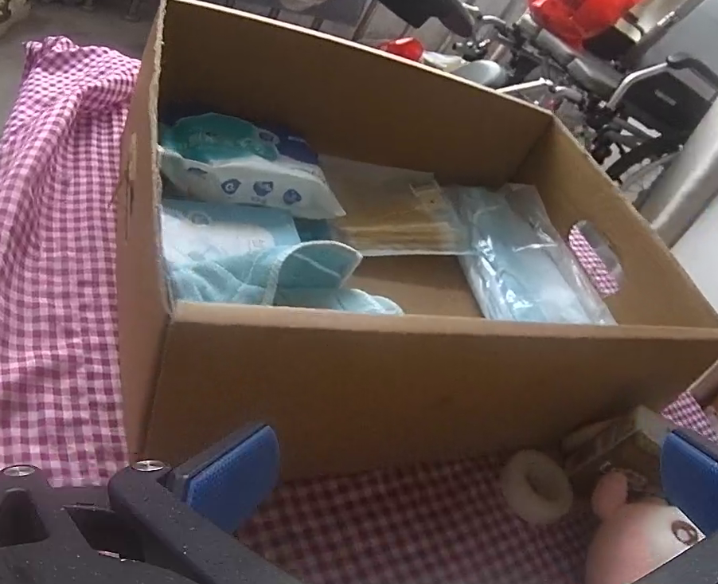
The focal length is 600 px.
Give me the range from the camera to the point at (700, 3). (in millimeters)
approximately 1425 millimeters
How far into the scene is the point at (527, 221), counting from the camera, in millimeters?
approximately 512 millimeters
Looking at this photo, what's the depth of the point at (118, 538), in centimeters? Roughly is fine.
approximately 8 centimeters
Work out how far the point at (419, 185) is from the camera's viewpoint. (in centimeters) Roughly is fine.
approximately 49 centimeters
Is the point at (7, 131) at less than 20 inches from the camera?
yes
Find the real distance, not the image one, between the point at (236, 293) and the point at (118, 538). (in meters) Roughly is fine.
approximately 0.22 meters
